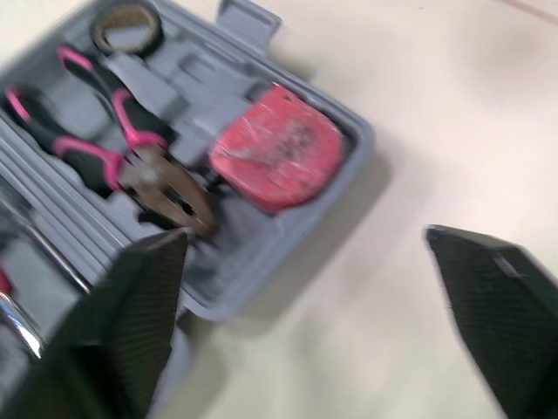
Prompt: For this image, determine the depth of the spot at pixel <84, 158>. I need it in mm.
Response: 179 millimeters

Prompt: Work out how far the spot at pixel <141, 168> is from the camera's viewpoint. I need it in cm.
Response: 17.6 centimeters

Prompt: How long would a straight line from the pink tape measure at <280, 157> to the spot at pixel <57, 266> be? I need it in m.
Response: 0.122 meters

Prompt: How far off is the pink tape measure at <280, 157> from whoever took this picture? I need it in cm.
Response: 16.8 centimeters

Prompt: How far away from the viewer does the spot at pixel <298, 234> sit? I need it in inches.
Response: 6.3 inches

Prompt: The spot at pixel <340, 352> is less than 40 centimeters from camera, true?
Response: yes

